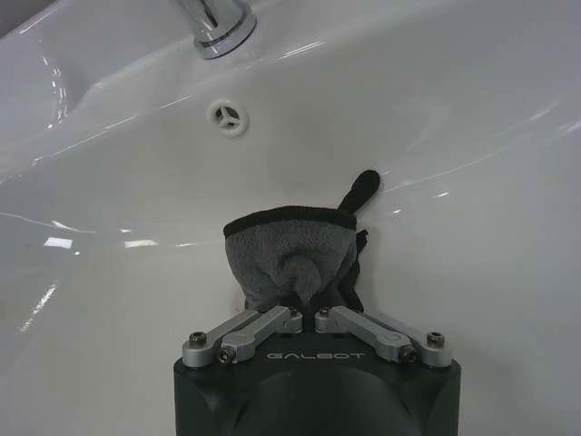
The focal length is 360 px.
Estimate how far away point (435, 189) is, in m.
0.234
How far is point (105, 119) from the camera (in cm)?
29.3
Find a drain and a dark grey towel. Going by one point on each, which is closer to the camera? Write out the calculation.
Drain: pixel (227, 113), depth ≈ 24.4 cm
Dark grey towel: pixel (291, 254), depth ≈ 17.8 cm
Comparison: 17.8 < 24.4
Closer: dark grey towel
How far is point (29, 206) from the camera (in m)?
0.329
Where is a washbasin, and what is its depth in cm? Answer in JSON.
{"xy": [146, 170], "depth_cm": 29.3}
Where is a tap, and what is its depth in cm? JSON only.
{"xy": [221, 23], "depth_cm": 24.5}
